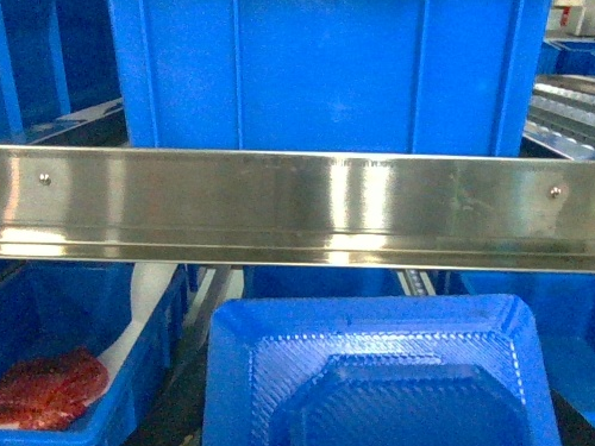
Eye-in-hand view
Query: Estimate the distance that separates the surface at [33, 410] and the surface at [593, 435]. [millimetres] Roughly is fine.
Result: 937 millimetres
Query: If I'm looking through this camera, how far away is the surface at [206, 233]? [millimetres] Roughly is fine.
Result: 366 millimetres
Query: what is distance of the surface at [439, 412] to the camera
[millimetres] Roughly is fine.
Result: 60 millimetres
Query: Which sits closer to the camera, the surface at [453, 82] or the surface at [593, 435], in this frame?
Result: The surface at [593, 435]
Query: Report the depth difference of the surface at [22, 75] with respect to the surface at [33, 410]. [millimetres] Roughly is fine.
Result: -372 millimetres
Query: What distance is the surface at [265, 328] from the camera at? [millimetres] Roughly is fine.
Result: 65 millimetres
